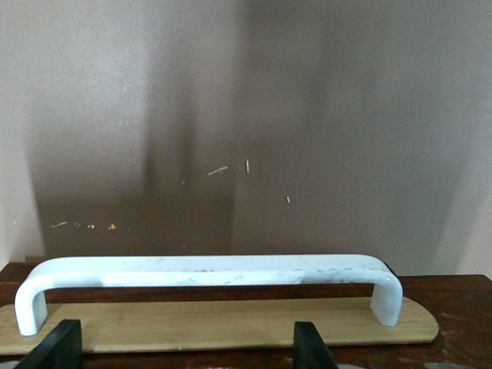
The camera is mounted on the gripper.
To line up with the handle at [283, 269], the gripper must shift right.
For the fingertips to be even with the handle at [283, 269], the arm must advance 0.018 metres.
